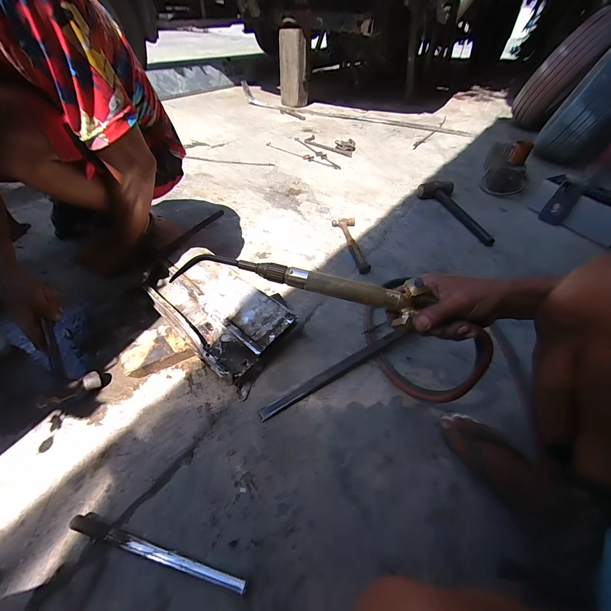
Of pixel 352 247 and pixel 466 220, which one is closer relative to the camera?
pixel 352 247

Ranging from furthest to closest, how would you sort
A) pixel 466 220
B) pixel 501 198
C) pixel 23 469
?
pixel 501 198
pixel 466 220
pixel 23 469

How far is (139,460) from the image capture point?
52.1 cm

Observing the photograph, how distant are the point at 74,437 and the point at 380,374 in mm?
649

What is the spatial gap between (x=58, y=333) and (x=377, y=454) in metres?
0.820

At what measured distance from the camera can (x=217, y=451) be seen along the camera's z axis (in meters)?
0.535

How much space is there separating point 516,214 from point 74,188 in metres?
1.556

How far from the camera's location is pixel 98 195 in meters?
0.593

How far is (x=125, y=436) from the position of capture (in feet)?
1.801

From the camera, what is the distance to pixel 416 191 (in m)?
1.326

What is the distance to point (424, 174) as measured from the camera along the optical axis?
1523 mm

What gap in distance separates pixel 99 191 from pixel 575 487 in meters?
0.894

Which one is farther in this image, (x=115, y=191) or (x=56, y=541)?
(x=115, y=191)

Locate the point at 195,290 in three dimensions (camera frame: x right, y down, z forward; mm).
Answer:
(-280, -38, 706)

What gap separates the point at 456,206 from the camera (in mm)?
1234

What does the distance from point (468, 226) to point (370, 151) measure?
3.125 ft

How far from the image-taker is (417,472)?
52.2cm

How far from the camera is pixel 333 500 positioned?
1.589 ft

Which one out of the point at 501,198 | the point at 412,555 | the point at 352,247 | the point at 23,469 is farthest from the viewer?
the point at 501,198

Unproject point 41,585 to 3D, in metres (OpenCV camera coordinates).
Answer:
(-0.386, 0.409, 0.407)

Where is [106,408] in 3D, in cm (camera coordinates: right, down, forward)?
(-42.0, 21.8, 58.7)

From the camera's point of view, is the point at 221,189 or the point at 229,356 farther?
the point at 221,189

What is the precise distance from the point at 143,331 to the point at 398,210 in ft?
3.527
